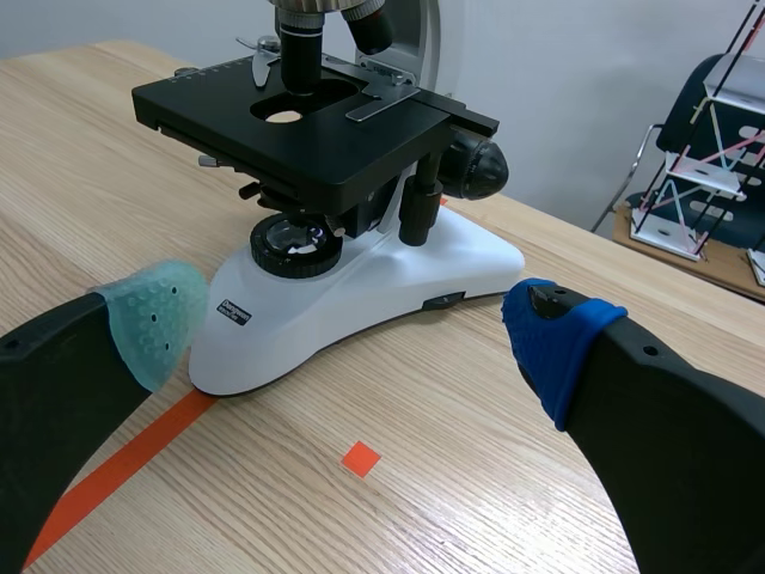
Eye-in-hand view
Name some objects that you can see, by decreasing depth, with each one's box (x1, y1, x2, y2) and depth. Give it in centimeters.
- dark blue chair: [592, 55, 765, 249]; 120.5 cm
- white model structure: [631, 0, 765, 286]; 99.9 cm
- orange square sticker: [342, 441, 381, 478]; 31.0 cm
- orange tape strip: [24, 391, 216, 568]; 26.9 cm
- black and white microscope: [134, 0, 524, 396]; 24.4 cm

